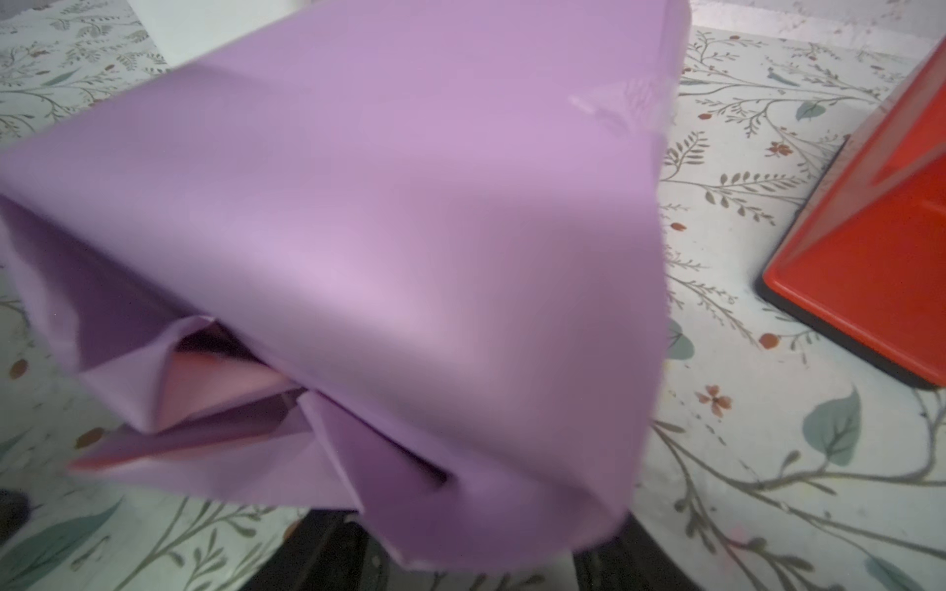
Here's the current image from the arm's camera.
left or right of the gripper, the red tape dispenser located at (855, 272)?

right

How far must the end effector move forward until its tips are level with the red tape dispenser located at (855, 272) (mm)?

approx. 44 mm

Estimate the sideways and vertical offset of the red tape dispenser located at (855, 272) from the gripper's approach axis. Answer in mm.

right by 134 mm / up by 42 mm

